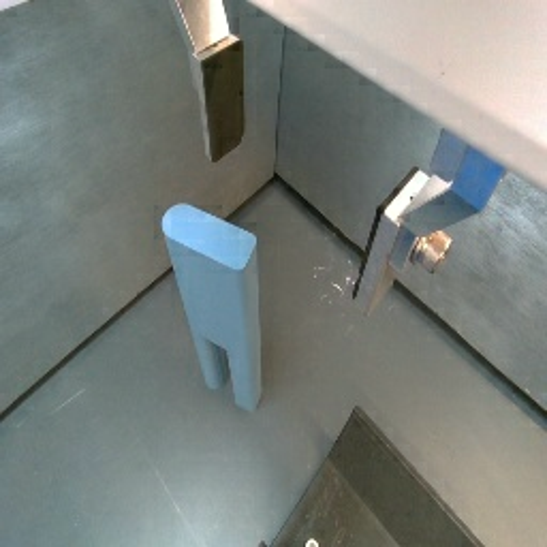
the spot at (165, 285) or the spot at (432, 432) farther away: The spot at (165, 285)
viewer distance to the spot at (302, 259): 14.2 inches
the spot at (287, 114) depth from viewpoint: 15.9 inches
spatial distance the spot at (432, 432) to the spot at (118, 513): 10.0 inches
the spot at (88, 24) camera range: 11.8 inches
lens-to-spot at (368, 167) distance: 13.9 inches
measured depth of the spot at (118, 513): 9.9 inches
